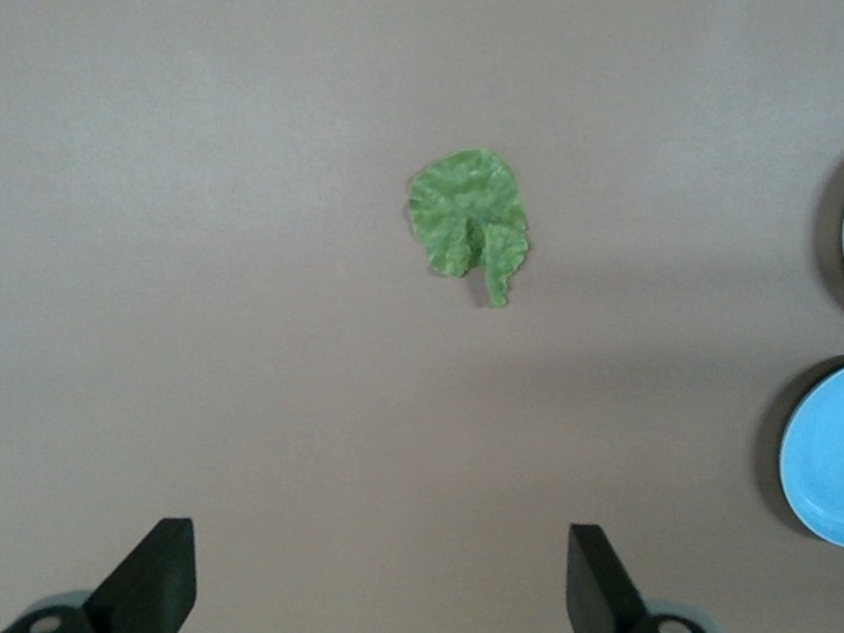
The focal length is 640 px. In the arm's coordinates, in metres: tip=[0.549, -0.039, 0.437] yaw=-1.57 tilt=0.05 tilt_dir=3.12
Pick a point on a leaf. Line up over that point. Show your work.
Leaf: pixel (466, 206)
Going straight down, the gripper lands at: (412, 317)
Gap right in the image ≈ 0.052 m
Gap up in the image ≈ 0.101 m
Image right, in the arm's axes = (cos(yaw), sin(yaw)) = (cos(-1.57), sin(-1.57)) = (0.001, -1.000)
Image up, in the arm's axes = (-sin(yaw), cos(yaw)) = (1.000, 0.001)
Move = gap right × image right + gap up × image up = 0.052 × (0.001, -1.000) + 0.101 × (1.000, 0.001) = (0.101, -0.052) m
New position = tip + move = (0.549, -0.039) + (0.101, -0.052) = (0.650, -0.091) m
Distance to move = √(0.101² + (-0.052)²) = 0.114 m
Lined up already (within 0.02 m)? 0.114 ≥ 0.02, so no
